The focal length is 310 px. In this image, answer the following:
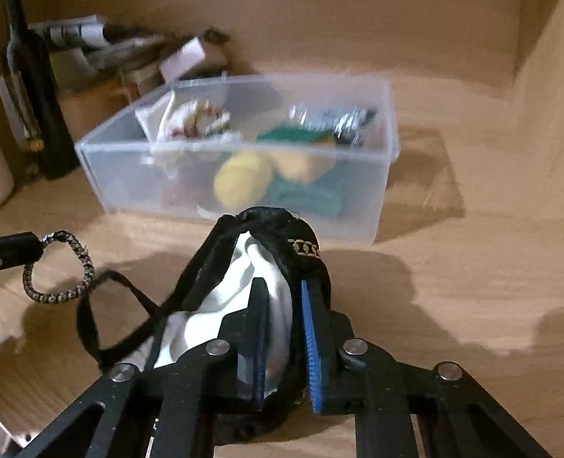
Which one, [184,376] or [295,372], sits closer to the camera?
[184,376]

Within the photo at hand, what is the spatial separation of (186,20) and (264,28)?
4.96 inches

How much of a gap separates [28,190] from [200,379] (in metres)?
0.453

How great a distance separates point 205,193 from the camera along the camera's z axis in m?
0.220

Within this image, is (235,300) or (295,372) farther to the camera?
(235,300)

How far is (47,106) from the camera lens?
28.8 cm

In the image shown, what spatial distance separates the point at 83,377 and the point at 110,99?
1.026 ft

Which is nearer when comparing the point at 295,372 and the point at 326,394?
the point at 326,394

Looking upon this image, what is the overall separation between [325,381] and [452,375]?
3.4cm

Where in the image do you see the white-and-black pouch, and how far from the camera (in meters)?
[275, 262], 0.121 meters

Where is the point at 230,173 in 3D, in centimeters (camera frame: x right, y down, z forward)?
(-3.4, -3.7, 19.9)

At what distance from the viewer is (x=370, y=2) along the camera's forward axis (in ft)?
1.006

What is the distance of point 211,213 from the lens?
236 mm

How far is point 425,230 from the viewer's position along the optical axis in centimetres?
21.4

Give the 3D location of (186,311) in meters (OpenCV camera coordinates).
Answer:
(-0.044, 0.038, 0.135)

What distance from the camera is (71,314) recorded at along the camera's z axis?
181 millimetres

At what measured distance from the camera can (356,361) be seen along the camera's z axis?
73 mm

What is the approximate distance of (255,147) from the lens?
17.8 cm
